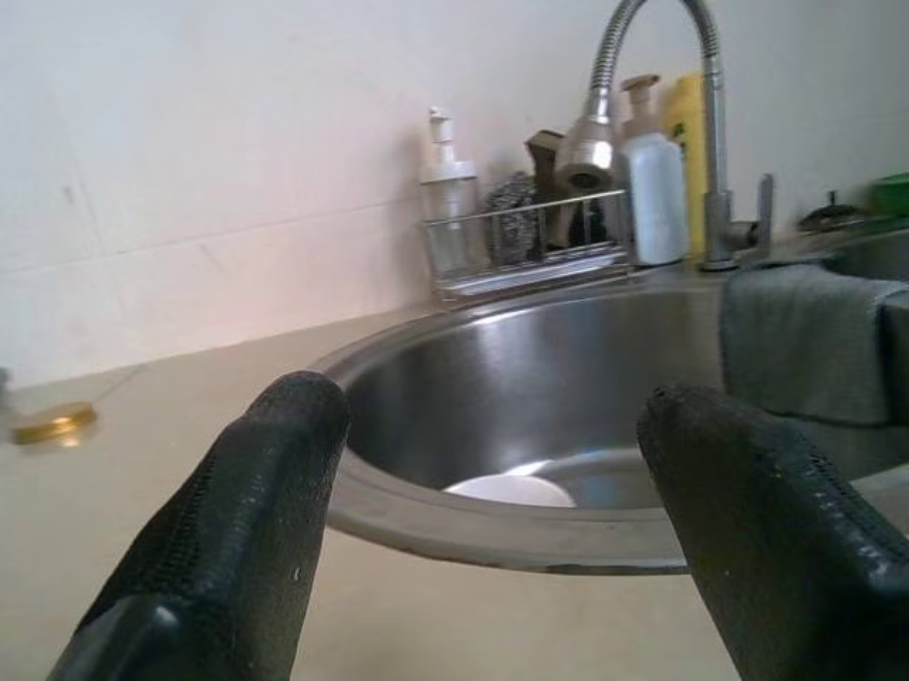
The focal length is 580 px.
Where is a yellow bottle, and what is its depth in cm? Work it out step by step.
Pixel: (686, 100)
Edges: (682, 77), (691, 254)
Span in pixels = √((691 - 682)² + (254 - 77)²) = 177 px
Real span ≈ 18.7 cm
Depth = focal length · real span / span in pixels = 580 · 18.7 / 177 = 61.3 cm
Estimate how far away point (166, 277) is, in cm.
56.0
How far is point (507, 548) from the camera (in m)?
0.163
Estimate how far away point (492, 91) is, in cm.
59.3
